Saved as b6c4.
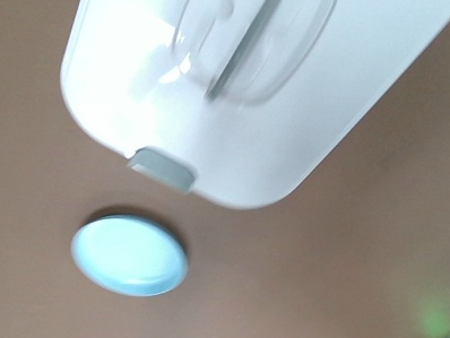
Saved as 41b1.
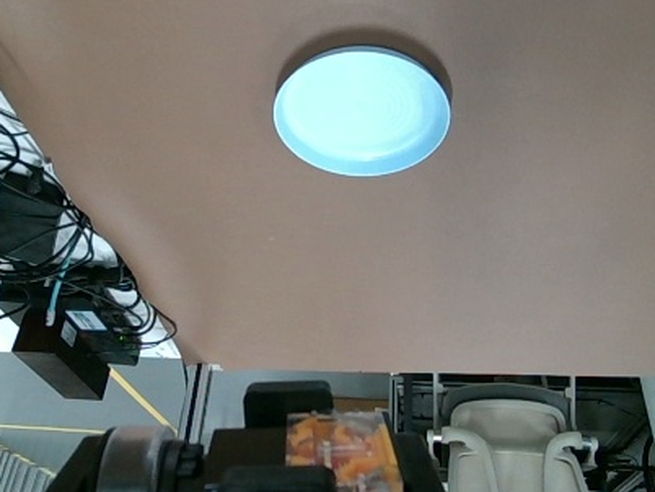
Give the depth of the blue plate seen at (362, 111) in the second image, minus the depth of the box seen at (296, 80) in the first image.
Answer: 13.3 inches
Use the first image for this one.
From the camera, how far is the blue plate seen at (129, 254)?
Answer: 29.7 inches
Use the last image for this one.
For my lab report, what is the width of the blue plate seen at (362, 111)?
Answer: 7.5 inches
